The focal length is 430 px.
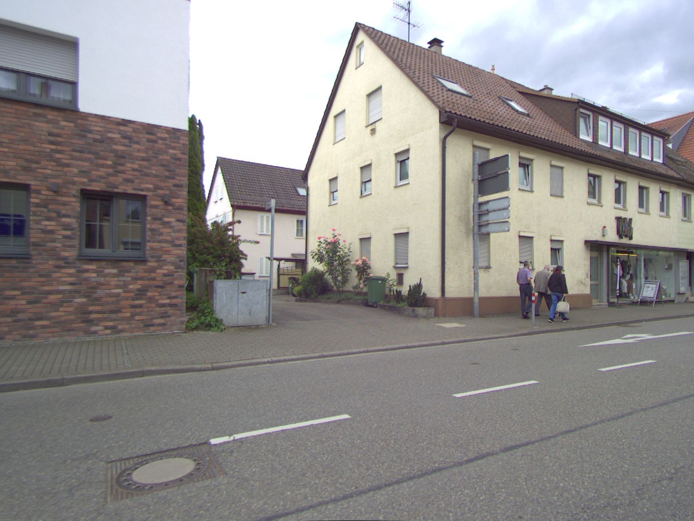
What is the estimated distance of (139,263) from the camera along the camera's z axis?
28.8 feet

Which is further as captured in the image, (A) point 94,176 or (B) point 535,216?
(B) point 535,216

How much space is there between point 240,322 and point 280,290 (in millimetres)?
17046

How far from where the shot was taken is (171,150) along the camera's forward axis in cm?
911

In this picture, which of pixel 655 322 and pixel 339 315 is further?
pixel 655 322

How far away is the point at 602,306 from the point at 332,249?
10661 mm

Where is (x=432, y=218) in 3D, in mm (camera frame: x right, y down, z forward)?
(2654, -1251, 13190)

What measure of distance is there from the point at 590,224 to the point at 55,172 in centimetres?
1808

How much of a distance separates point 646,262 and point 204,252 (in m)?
21.4

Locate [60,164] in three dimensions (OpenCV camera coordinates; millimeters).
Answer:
(-5339, -1724, 8101)

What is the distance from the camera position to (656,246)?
2113 cm

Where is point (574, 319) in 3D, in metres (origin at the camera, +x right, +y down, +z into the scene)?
(6.80, 1.70, 12.59)

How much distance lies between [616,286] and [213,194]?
89.8ft

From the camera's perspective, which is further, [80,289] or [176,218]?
[176,218]

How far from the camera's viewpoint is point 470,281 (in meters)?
13.7

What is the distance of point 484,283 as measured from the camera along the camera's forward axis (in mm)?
14071

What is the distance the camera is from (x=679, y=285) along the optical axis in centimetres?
2113

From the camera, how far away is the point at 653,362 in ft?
22.1

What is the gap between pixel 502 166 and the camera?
12462 mm

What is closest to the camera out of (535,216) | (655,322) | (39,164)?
(39,164)

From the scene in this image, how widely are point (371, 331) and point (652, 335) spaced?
6734mm

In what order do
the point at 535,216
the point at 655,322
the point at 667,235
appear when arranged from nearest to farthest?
the point at 655,322, the point at 535,216, the point at 667,235

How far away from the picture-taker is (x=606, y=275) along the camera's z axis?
1788cm
